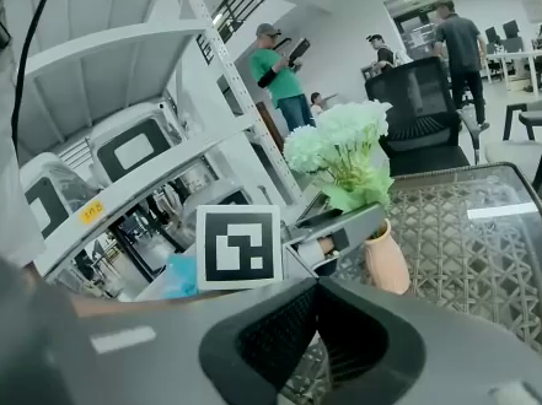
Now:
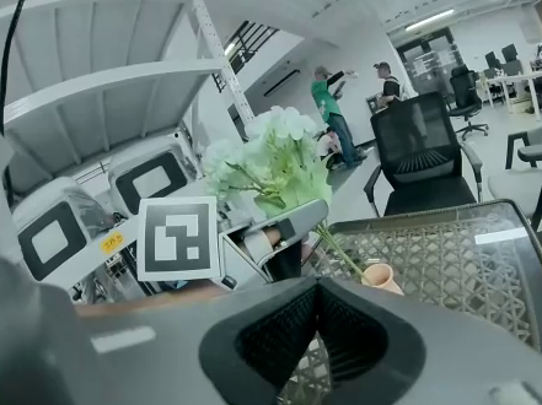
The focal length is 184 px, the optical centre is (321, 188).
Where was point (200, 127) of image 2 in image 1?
[185, 95]
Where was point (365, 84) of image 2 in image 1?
[360, 53]
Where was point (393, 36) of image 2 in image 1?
[390, 5]
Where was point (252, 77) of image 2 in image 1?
[241, 47]
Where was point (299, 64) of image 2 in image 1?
[290, 32]
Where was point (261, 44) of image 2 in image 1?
[250, 13]
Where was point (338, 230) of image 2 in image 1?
hidden
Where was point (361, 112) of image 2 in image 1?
[356, 82]
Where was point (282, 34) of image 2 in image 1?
[272, 1]
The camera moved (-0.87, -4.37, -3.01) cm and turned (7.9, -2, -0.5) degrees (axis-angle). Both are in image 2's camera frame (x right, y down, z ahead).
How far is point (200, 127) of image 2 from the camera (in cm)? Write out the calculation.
In image 1: (185, 95)
Lens distortion: too large to triangulate
Depth ≈ 93.4 cm
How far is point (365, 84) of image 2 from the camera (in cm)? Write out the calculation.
In image 1: (360, 53)
Lens distortion: too large to triangulate
Depth ≈ 378.7 cm
